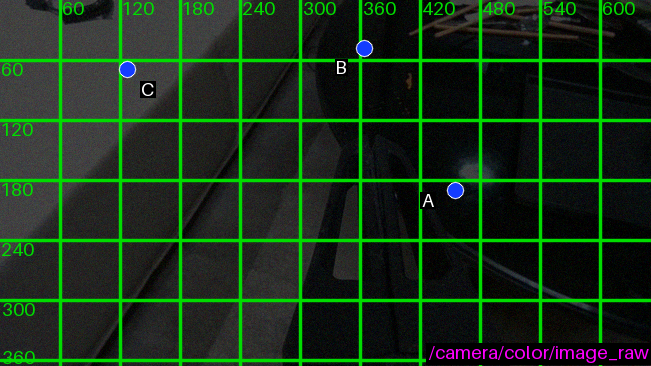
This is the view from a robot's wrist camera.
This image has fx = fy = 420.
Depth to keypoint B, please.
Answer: about 71.6 centimetres
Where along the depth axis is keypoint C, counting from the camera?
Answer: about 74.2 centimetres
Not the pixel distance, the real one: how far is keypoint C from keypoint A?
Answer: about 59.9 centimetres
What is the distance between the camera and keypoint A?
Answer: about 48.5 centimetres
